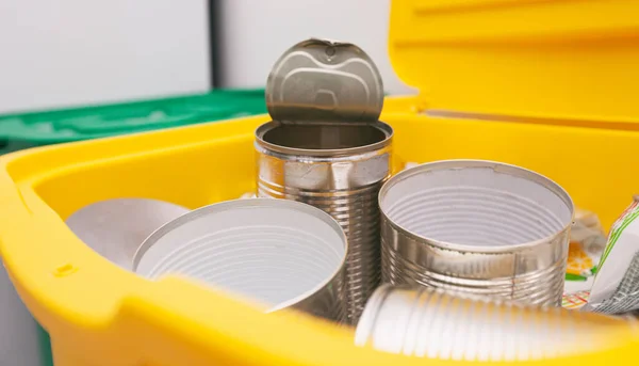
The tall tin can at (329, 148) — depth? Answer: 36.0 cm
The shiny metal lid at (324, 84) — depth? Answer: 34.4 cm
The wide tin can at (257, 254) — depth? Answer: 30.7 cm
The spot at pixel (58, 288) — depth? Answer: 21.5 cm
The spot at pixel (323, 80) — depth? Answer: 34.3 cm
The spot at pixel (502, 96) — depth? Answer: 43.3 cm
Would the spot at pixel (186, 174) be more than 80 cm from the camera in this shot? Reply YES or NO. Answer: NO
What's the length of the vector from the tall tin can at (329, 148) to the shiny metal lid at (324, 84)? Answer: 3.8 cm
